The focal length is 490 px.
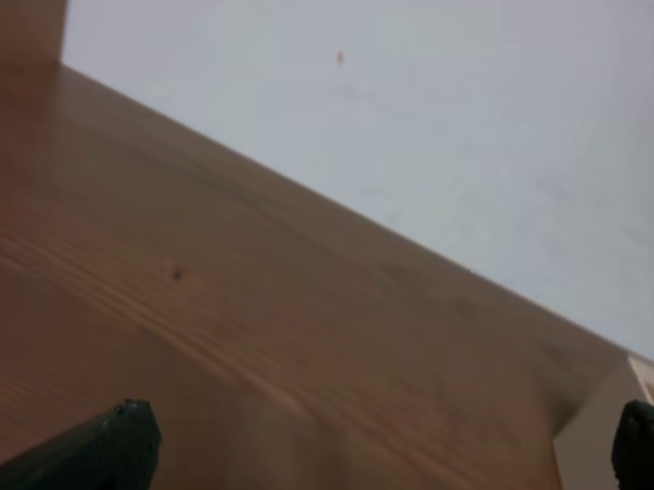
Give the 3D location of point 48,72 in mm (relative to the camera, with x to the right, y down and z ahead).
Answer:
(-346, -216, 647)

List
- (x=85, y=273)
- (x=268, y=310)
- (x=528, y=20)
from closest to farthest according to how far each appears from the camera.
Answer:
(x=85, y=273) < (x=268, y=310) < (x=528, y=20)

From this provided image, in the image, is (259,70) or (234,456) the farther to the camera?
(259,70)

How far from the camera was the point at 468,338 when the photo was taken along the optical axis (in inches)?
18.79

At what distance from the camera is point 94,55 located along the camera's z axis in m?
0.67

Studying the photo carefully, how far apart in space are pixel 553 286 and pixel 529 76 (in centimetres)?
26.2

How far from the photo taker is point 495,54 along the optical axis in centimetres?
51.7

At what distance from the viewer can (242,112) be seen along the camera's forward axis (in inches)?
25.08

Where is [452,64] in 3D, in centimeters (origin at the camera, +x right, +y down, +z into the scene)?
(14.1, -20.3, 53.5)

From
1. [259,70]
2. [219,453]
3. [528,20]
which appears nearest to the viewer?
[219,453]

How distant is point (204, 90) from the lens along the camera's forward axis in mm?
642

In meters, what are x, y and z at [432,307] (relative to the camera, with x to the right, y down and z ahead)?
(0.113, 0.066, 0.503)

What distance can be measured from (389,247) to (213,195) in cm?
21.0

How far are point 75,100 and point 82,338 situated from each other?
39.7cm

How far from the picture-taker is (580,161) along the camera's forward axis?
531mm

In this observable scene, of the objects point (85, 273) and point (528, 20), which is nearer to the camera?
point (85, 273)

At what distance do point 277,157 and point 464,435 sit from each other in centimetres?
42.3

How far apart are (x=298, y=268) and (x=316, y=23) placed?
29.5 centimetres

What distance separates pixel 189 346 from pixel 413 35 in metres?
0.41

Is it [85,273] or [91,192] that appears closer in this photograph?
[85,273]

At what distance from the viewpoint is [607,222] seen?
1.790ft

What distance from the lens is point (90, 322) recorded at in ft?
1.08

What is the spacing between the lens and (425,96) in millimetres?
558
